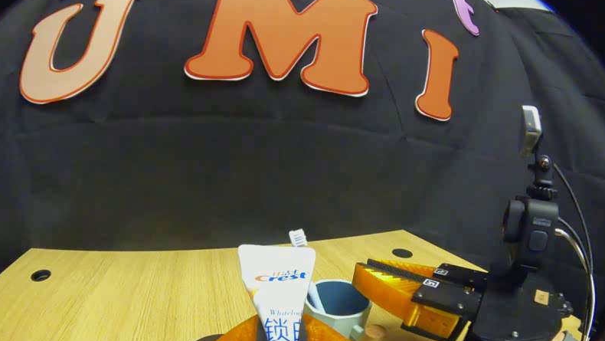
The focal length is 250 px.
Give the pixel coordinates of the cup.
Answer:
(337, 303)

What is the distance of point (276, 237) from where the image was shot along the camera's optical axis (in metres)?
0.552

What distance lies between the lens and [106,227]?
0.382 meters

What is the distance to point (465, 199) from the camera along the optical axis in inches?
29.29

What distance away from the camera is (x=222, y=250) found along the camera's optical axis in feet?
1.780

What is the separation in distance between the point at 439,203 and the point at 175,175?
75.2cm

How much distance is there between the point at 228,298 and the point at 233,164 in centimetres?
28.7

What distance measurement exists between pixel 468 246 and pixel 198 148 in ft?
3.229

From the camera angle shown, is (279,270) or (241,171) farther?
(241,171)

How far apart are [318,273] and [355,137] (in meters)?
0.347

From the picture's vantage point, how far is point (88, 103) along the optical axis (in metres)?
0.306

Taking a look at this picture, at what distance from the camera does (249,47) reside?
0.394 m

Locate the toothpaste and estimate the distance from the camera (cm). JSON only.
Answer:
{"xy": [279, 286], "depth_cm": 12.5}

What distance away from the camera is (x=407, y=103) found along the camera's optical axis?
0.554 m

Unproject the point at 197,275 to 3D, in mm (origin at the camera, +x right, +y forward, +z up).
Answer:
(-212, 422, -238)

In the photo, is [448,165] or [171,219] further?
[448,165]

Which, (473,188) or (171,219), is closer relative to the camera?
(171,219)

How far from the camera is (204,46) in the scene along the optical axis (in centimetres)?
36.2

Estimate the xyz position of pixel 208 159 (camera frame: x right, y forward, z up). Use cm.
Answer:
(-17.4, 43.6, 2.9)
